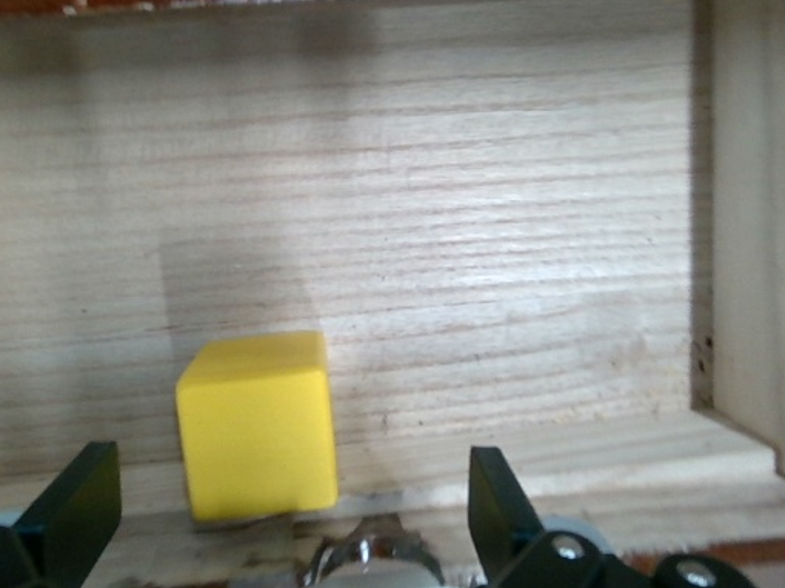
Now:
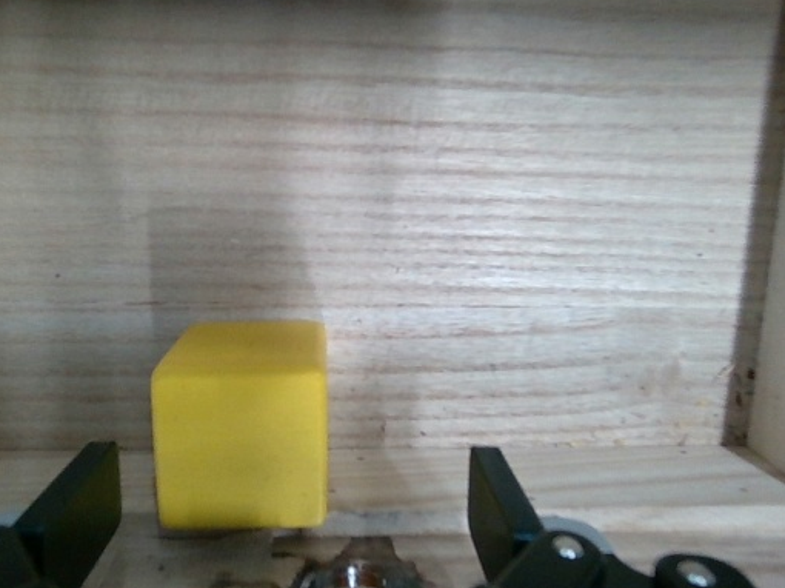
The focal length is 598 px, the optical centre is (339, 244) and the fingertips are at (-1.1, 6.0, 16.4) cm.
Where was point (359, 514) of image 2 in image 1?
[367, 496]
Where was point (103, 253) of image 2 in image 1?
[123, 287]
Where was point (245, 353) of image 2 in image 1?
[254, 362]
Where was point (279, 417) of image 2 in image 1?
[288, 414]
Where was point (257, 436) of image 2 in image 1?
[271, 433]
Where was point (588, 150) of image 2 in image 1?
[540, 157]
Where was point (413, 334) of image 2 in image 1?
[402, 334]
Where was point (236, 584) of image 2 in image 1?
[264, 561]
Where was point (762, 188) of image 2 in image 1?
[697, 176]
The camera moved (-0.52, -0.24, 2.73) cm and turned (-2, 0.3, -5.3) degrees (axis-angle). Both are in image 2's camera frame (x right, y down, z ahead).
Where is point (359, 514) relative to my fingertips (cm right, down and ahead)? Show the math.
In image 1: (367, 496)
Lens distortion: small
Corrected for the turn = (367, 496) rotated by (2, -0.3, 5.3) degrees = (341, 473)
Parallax in y = 473 - 514 = -41 px
Pixels from centre = 473 - 244 = 229 px
Depth = (focal length * move down - pixels from centre * move ahead) / parallax = (598 * (-0.24) - 229 * 2.73) / (-41) = (-143.52 - 625.17) / (-41) = -768.69 / (-41) = 18.7 cm
Right of the camera = (x - centre x) * depth / focal length = (359 - 339) * 18.7 / 598 = 0.6 cm
Down from the camera = (y - centre y) * depth / focal length = (514 - 244) * 18.7 / 598 = 8.4 cm
Offset = (right, down, depth) - fingertips = (0.6, 8.4, 18.7) - (-1.1, 6.0, 16.4) = (1.7, 2.4, 2.3) cm
Would the fingertips close on that exact spot? no
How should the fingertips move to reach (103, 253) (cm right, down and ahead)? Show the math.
In image 1: (123, 287)
Lens distortion: small
Corrected for the turn = (123, 287) rotated by (2, -0.3, 5.3) degrees = (118, 246)
Parallax in x = 118 - 103 = 15 px
Pixels from centre = 118 - 339 = -221 px
Depth = (focal length * move right - pixels from centre * move ahead) / parallax = (598 * (-0.52) - (-221) * 2.73) / 15 = (-310.96 - (-603.33)) / 15 = 292.37 / 15 = 19.5 cm
Right of the camera = (x - centre x) * depth / focal length = (103 - 339) * 19.5 / 598 = -7.7 cm
Down from the camera = (y - centre y) * depth / focal length = (253 - 244) * 19.5 / 598 = 0.3 cm
Offset = (right, down, depth) - fingertips = (-7.7, 0.3, 19.5) - (-1.1, 6.0, 16.4) = (-6.6, -5.7, 3.1) cm
Would the fingertips close on that exact spot? no
